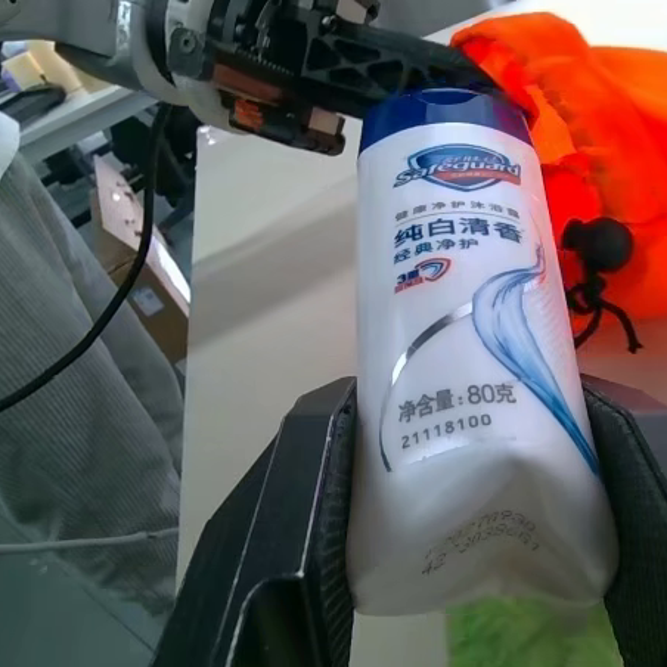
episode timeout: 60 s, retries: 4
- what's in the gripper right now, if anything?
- It's holding a white Safeguard bottle with a blue cap.
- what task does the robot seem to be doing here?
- handling a body wash bottle
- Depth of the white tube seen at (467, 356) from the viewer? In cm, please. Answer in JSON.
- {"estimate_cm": 7.6}
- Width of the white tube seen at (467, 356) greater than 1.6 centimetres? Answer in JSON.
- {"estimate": true}
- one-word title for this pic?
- Bottle
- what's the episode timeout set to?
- 60 s
